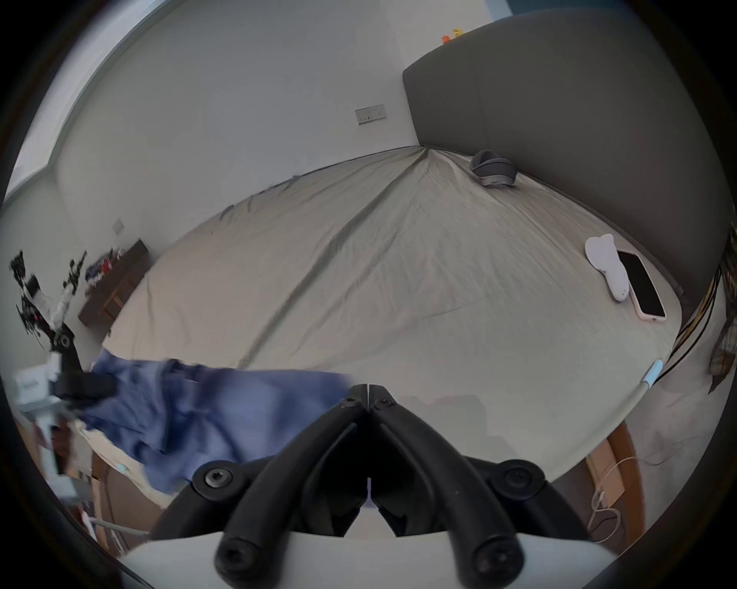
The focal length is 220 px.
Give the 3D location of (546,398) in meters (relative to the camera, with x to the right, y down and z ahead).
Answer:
(0.165, 0.097, 0.141)

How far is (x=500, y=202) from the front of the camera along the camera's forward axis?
387 mm

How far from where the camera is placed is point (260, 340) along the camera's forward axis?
11.27 inches

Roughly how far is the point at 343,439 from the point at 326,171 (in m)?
1.222

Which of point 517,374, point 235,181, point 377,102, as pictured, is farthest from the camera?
point 235,181

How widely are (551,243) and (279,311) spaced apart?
18.00 inches

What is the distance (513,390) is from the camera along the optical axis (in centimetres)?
16.1

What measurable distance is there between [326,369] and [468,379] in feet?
0.495

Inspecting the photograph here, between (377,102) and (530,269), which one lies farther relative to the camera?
(377,102)

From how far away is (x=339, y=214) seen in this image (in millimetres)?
522

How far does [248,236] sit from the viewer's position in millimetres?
628

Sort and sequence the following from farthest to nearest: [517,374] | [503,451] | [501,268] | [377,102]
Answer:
[377,102] > [501,268] > [517,374] > [503,451]

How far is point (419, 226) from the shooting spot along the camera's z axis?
38.8 cm

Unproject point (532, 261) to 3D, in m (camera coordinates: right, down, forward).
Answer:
(0.240, -0.049, 0.258)

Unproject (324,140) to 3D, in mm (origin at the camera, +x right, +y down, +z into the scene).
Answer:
(-263, -919, 1064)

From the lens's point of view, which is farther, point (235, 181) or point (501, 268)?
point (235, 181)

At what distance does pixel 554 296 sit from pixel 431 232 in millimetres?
230

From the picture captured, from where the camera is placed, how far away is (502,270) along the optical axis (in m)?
0.264

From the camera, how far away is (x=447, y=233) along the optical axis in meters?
0.351

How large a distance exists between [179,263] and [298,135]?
950 mm

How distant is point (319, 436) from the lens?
62mm

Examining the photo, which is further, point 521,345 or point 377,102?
point 377,102

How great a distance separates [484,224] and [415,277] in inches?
7.27
